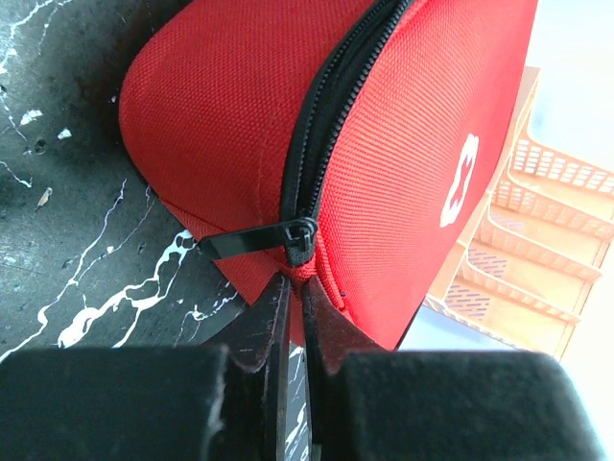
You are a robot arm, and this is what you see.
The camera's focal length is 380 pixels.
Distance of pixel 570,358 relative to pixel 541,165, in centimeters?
38.4 cm.
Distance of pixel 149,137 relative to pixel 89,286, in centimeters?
7.8 cm.
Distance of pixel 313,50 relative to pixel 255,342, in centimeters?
8.1 cm.
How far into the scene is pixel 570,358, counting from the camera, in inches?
28.8 in.
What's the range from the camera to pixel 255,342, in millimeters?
80 mm.
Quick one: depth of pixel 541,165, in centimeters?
68.2 cm.
